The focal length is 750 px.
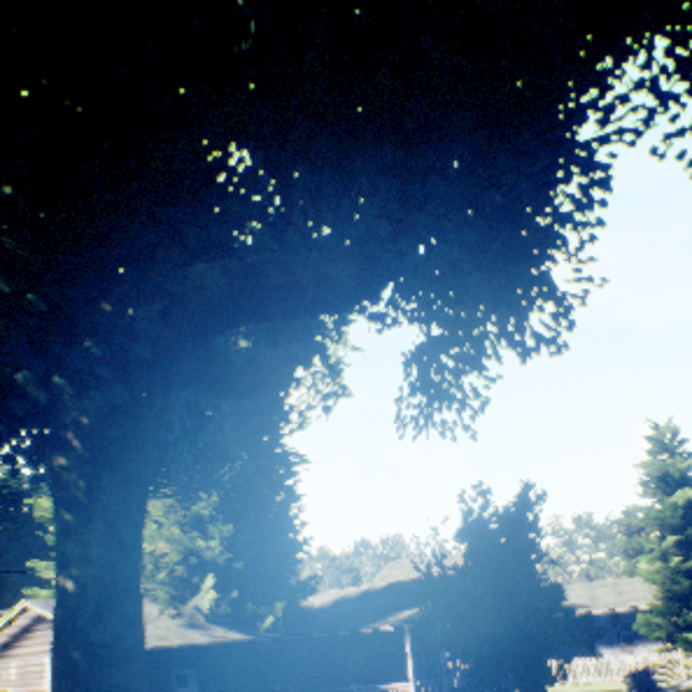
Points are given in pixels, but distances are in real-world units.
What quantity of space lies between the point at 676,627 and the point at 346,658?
21.9 meters

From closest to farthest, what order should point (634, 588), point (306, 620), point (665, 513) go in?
point (306, 620) → point (665, 513) → point (634, 588)

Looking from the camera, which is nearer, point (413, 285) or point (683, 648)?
point (413, 285)

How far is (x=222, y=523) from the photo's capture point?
31442 mm

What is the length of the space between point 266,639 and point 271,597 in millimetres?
2886

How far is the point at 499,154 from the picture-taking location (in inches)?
564

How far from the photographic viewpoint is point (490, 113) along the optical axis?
65.0ft

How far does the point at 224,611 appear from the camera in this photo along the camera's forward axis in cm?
3035

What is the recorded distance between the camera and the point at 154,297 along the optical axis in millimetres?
16936

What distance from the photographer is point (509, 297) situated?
22318 millimetres

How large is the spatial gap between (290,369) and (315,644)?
16387mm

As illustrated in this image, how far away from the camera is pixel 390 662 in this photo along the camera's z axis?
35.4m

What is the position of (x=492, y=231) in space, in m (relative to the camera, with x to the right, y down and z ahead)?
(4.51, -3.26, 23.21)

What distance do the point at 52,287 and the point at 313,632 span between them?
22874mm

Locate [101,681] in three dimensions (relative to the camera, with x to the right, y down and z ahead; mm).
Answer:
(-4688, 6472, 13903)

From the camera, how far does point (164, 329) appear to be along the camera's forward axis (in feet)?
55.1

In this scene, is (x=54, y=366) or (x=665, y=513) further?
(x=665, y=513)

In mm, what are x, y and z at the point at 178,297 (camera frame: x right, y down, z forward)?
(-3530, -873, 17015)

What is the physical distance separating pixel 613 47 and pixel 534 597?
1333 centimetres

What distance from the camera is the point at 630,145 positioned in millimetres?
21854

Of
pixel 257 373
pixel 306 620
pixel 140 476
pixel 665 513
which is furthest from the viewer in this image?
pixel 665 513

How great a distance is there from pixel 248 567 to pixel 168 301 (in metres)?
19.4

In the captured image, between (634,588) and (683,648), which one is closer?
(683,648)
